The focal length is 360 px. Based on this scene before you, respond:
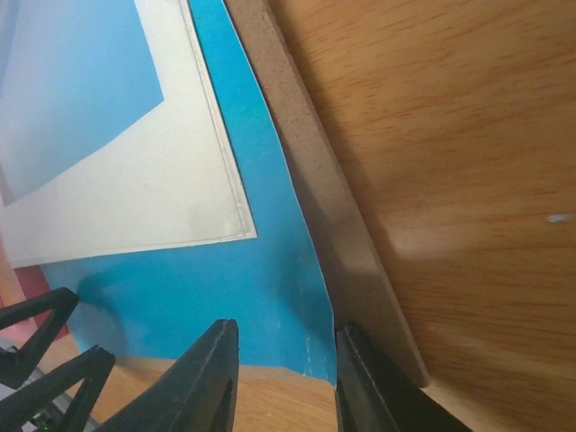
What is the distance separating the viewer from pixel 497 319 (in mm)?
74

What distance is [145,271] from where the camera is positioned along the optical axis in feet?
0.563

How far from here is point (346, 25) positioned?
0.253 ft

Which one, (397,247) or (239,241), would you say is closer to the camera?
(397,247)

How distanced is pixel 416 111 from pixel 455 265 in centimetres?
3.4

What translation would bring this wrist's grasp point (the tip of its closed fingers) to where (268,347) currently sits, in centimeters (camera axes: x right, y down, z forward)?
(-0.7, 1.3, 2.9)

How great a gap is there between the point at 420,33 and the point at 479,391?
79mm

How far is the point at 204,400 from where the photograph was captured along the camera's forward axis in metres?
0.068

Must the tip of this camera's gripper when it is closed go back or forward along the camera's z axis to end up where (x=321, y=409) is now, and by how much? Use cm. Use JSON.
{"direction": "forward", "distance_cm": 2.4}

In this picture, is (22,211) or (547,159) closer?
(547,159)

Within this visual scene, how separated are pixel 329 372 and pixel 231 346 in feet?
0.115

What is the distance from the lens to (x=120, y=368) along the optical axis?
25.1cm

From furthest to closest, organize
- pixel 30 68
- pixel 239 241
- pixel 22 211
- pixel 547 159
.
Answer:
pixel 22 211 > pixel 30 68 > pixel 239 241 > pixel 547 159

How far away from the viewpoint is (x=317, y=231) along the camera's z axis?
0.095 m

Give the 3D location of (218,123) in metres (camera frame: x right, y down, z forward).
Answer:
(-0.020, -0.027, 0.106)

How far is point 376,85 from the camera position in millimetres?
77

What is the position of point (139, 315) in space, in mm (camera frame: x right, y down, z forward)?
(-80, 56, 194)

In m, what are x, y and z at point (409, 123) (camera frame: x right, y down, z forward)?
(0.026, -0.019, 0.075)

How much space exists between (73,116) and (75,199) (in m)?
0.053

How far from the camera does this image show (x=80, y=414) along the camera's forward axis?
0.633 ft

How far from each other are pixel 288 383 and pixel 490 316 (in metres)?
0.078

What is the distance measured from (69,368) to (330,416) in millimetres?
149

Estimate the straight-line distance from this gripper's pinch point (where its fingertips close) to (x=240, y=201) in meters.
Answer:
0.043

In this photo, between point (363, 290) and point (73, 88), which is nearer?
point (363, 290)

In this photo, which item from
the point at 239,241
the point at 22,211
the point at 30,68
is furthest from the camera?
the point at 22,211

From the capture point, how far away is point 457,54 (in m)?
0.065

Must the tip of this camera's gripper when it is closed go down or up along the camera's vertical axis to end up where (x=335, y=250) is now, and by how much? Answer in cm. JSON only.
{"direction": "up", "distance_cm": 2.4}
